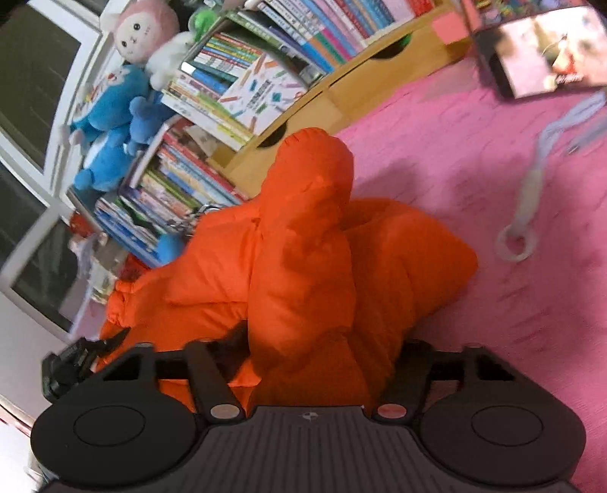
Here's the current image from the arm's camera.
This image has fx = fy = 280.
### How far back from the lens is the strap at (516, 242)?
12.2 cm

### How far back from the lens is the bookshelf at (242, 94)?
37.1 cm

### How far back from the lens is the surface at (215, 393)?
6.3 cm

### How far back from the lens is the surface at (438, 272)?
11.9 cm

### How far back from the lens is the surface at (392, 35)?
28.3 cm

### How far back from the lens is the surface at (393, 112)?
31.7 cm

